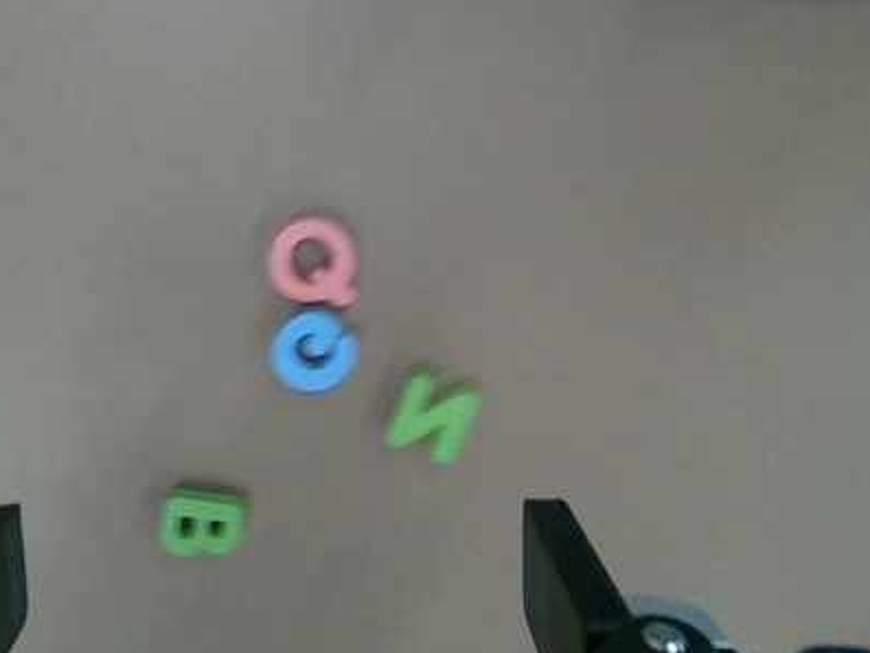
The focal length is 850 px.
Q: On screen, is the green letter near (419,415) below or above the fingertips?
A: above
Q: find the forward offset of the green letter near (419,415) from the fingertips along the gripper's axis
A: 17.1 cm
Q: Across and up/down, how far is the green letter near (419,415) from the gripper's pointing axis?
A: right 4.9 cm / down 4.3 cm
